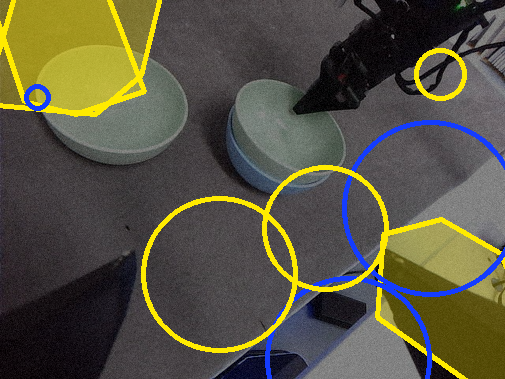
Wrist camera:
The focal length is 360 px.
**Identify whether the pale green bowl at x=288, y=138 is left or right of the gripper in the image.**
right

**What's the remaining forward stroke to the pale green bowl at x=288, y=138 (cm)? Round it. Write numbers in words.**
thirty-five centimetres

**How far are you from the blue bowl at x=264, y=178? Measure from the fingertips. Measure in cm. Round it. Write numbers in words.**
twenty-four centimetres

